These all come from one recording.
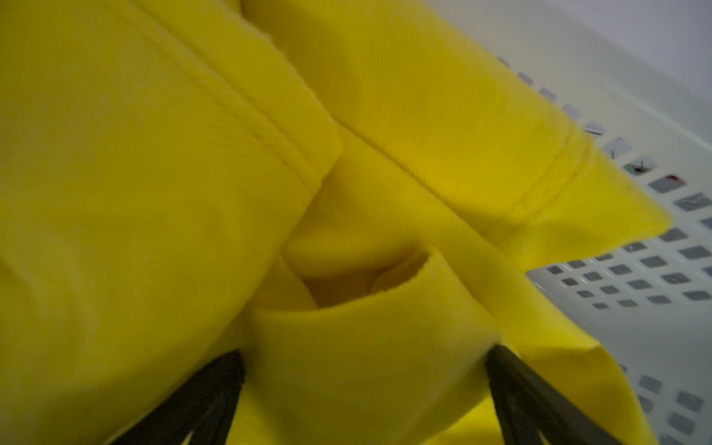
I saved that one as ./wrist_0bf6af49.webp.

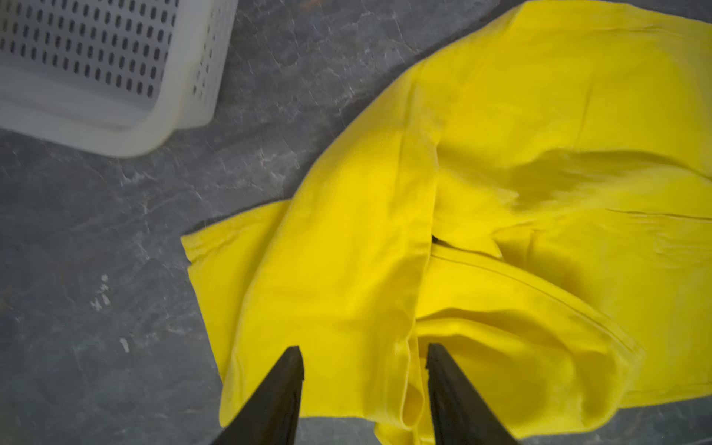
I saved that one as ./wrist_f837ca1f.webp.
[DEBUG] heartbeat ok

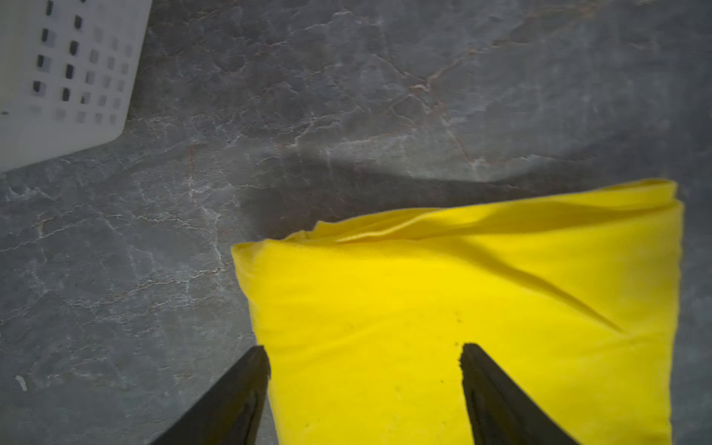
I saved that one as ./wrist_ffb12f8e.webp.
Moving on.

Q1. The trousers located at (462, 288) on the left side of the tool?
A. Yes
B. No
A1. B

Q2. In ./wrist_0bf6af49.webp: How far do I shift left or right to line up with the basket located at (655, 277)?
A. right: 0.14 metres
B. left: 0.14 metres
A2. A

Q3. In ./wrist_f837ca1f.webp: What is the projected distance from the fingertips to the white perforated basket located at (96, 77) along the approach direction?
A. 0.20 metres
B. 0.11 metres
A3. A

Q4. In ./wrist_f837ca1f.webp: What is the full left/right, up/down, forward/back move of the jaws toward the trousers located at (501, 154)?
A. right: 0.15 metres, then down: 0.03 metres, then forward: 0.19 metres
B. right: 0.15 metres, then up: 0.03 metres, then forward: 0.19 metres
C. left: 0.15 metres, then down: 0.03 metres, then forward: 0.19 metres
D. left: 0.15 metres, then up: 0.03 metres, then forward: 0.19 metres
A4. B

